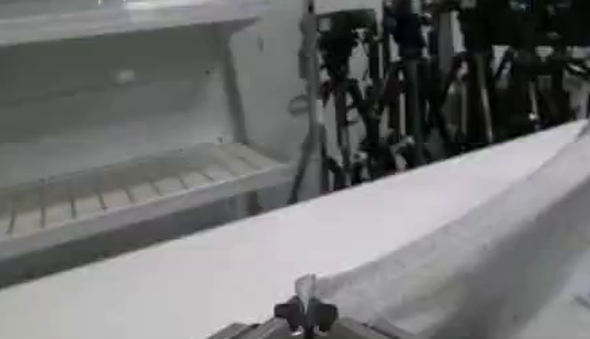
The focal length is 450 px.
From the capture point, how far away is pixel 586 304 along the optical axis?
1.118 ft

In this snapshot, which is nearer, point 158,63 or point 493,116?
point 158,63

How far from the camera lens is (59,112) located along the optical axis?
1.114m

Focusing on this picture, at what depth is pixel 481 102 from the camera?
1.449m

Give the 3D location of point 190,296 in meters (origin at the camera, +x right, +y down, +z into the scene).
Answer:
(-0.099, 0.120, 0.410)

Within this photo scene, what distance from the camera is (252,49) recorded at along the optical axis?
1318mm

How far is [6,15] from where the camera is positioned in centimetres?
104.6

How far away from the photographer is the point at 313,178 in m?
0.997

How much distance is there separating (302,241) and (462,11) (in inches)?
48.18

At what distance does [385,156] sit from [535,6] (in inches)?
29.77

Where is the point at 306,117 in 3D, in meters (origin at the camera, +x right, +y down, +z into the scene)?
(0.034, -0.160, 1.414)

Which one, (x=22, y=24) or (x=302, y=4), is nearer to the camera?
(x=22, y=24)

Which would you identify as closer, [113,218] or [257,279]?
[257,279]

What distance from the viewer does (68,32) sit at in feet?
2.581

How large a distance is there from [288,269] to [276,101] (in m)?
0.980

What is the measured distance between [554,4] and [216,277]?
1.571 meters

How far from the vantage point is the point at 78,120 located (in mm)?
1139
